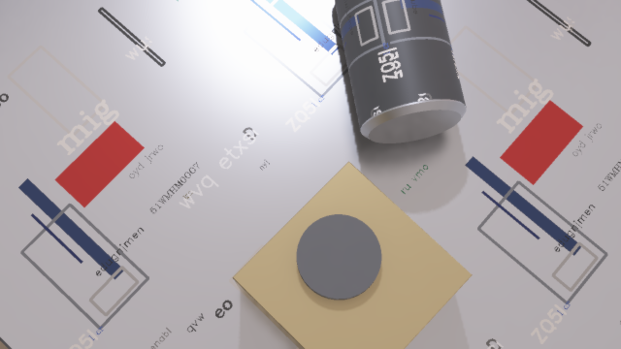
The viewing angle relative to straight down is 15°.
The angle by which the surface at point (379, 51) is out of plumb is 60°.
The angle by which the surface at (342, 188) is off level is 0°.
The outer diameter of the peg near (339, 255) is 47 millimetres.
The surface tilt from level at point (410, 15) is 10°.
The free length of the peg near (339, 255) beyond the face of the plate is 6 millimetres.
